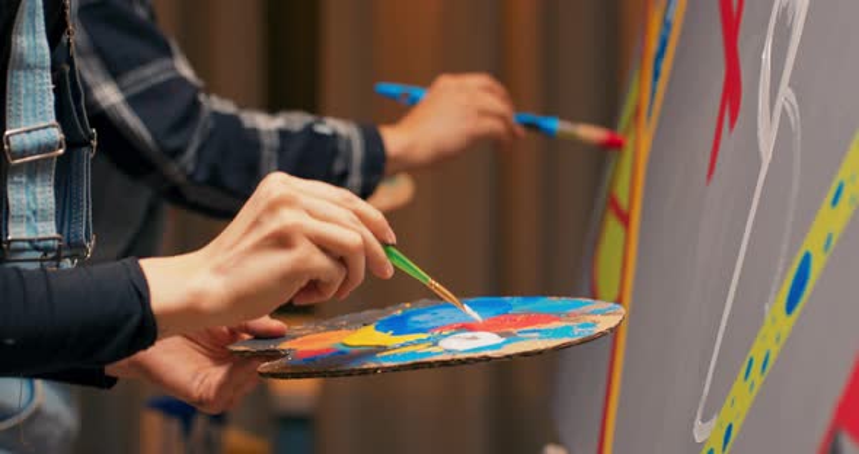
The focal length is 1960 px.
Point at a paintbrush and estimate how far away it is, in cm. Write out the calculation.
Position in the image: (521, 120)
Edge pixels: (376, 88), (623, 143)
Span in the image = √((623 - 376)² + (143 - 88)²) = 253 px
Real span ≈ 23.1 cm
Distance from the camera = focal length · real span / span in the image = 1960 · 23.1 / 253 = 179.0 cm
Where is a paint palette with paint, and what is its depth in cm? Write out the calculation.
Position in the image: (431, 335)
Edge pixels: (236, 352), (623, 315)
Span in the image = √((623 - 236)² + (352 - 315)²) = 389 px
Real span ≈ 24.8 cm
Distance from the camera = focal length · real span / span in the image = 1960 · 24.8 / 389 = 125.0 cm
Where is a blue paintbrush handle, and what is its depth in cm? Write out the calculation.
Position in the image: (420, 92)
Edge pixels: (376, 86), (556, 127)
Span in the image = √((556 - 376)² + (127 - 86)²) = 185 px
Real span ≈ 17.8 cm
Distance from the camera = focal length · real span / span in the image = 1960 · 17.8 / 185 = 188.6 cm
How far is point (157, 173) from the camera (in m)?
1.755
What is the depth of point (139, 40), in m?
1.723
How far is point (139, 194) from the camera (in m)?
1.764
